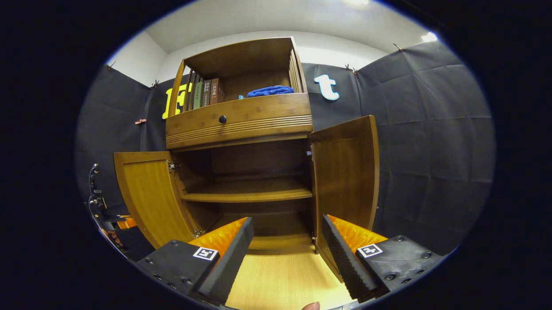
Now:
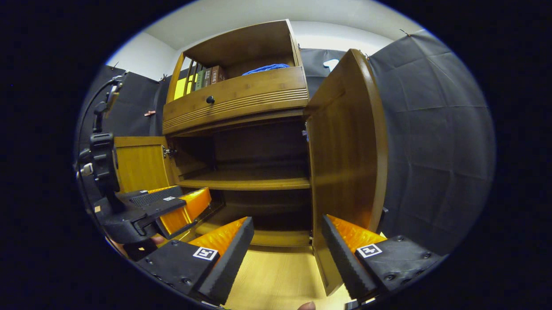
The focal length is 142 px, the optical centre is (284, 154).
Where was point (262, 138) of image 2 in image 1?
[259, 151]
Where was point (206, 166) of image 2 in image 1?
[205, 178]
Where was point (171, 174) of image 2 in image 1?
[176, 189]
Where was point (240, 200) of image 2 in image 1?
[237, 210]
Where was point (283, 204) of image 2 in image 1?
[278, 212]
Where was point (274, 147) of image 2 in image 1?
[270, 160]
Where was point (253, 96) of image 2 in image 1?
[265, 119]
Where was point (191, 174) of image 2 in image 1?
[192, 188]
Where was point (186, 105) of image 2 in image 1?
[193, 121]
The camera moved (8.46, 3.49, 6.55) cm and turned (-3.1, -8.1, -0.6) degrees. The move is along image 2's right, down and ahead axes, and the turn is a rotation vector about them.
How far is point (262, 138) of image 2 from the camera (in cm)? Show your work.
Same point in image 1: (259, 151)
Lens distortion: small
Without the rotation = (259, 151) rotated by (3.1, 8.1, 0.6) degrees = (279, 143)
Disparity in x = 279 - 262 = 17 px
Pixels from centre = 279 - 284 = -5 px
Depth = (focal length * move right - pixels from centre * move ahead) / disparity = (142 * 8.46 - (-5) * 6.55) / 17 = (1201.32 - (-32.75)) / 17 = 1234.07 / 17 = 72.6 cm
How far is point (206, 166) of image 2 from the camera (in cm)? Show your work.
Same point in image 1: (205, 178)
Lens distortion: too large to triangulate
Depth: about 67.4 cm
